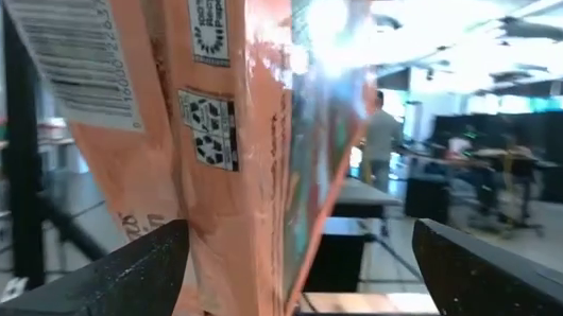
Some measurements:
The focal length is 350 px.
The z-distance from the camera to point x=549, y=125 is 384.2 cm.
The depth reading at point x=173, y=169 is 10.3 cm.
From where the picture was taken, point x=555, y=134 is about 381.7 cm away.
